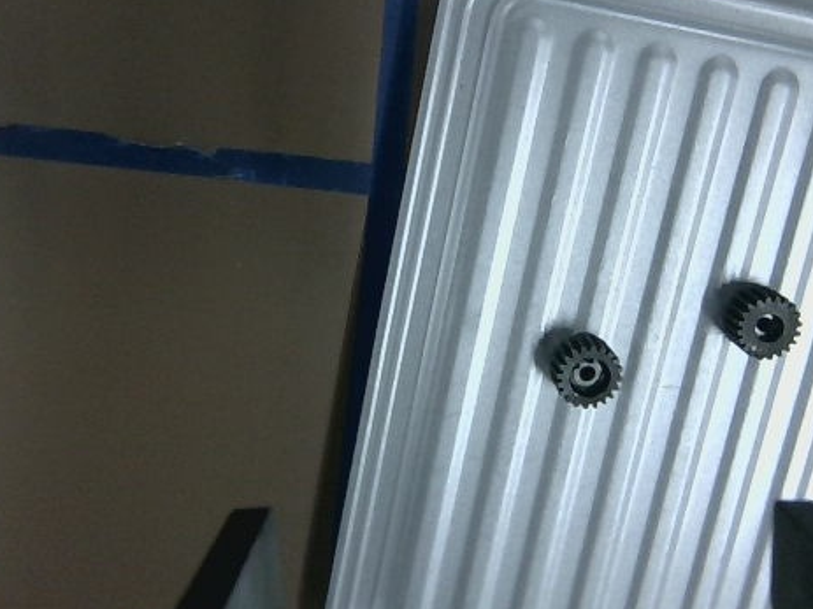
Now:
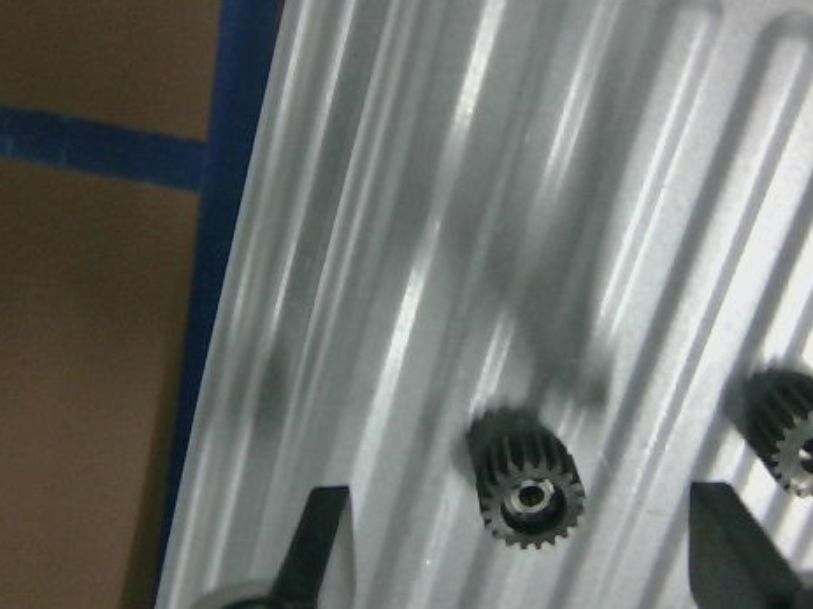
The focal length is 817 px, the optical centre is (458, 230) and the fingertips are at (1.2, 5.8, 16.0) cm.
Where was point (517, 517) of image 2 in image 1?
[579, 388]
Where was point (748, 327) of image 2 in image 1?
[715, 254]
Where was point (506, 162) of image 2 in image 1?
[554, 160]
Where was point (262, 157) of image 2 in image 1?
[410, 169]
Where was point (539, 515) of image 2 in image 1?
[593, 386]
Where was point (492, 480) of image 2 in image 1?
[562, 362]
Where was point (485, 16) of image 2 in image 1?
[535, 73]
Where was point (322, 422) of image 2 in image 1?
[449, 338]
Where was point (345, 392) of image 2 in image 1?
[462, 316]
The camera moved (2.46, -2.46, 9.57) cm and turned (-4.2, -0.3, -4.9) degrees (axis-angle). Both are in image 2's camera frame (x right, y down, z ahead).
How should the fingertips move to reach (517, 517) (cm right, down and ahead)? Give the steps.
In image 1: (579, 388)
Lens distortion: small
Without the rotation = (579, 388) rotated by (4.2, 0.3, 4.9) degrees = (571, 337)
Parallax in y = 337 - 517 = -180 px
Pixels from centre = 337 - 230 = 107 px
Depth = (focal length * move down - pixels from centre * move ahead) / parallax = (817 * (-2.46) - 107 * 9.57) / (-180) = (-2009.82 - 1023.99) / (-180) = -3033.81 / (-180) = 16.9 cm
Right of the camera = (x - centre x) * depth / focal length = (517 - 458) * 16.9 / 817 = 1.2 cm
Down from the camera = (y - centre y) * depth / focal length = (517 - 230) * 16.9 / 817 = 5.9 cm
From the fingertips = (right, down, depth) - fingertips = (1.2, 5.9, 16.9) - (1.2, 5.8, 16.0) = (0.0, 0.1, 0.9) cm
Is that point where the fingertips would close? maybe
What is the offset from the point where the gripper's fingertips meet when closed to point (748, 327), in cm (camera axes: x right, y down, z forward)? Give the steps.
In image 1: (715, 254)
Lens distortion: small
Without the rotation = (715, 254) rotated by (4.2, 0.3, 4.9) degrees = (719, 216)
Parallax in y = 216 - 327 = -111 px
Pixels from centre = 216 - 230 = -14 px
Depth = (focal length * move down - pixels from centre * move ahead) / parallax = (817 * (-2.46) - (-14) * 9.57) / (-111) = (-2009.82 - (-133.98)) / (-111) = -1875.84 / (-111) = 16.9 cm
Right of the camera = (x - centre x) * depth / focal length = (748 - 458) * 16.9 / 817 = 6.0 cm
Down from the camera = (y - centre y) * depth / focal length = (327 - 230) * 16.9 / 817 = 2.0 cm
From the fingertips = (right, down, depth) - fingertips = (6.0, 2.0, 16.9) - (1.2, 5.8, 16.0) = (4.8, -3.8, 0.9) cm
Is that point where the fingertips would close? no
